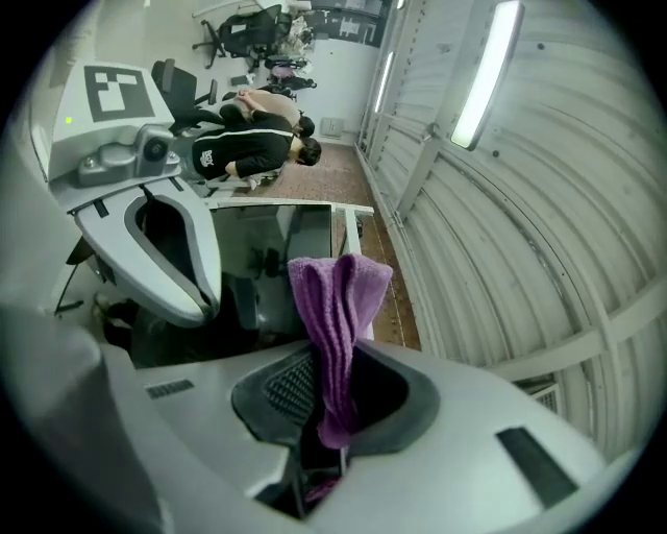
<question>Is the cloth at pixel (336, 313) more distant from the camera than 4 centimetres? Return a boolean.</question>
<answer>True</answer>
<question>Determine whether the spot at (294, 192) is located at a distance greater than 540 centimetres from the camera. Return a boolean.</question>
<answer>False</answer>
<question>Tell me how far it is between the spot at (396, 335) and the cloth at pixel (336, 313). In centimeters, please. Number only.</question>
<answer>126.6</answer>
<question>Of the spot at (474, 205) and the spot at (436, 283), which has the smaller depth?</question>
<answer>spot at (474, 205)</answer>
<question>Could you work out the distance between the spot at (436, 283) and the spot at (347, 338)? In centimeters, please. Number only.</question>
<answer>173.5</answer>
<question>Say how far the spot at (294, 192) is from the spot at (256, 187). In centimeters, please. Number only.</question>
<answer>62.9</answer>
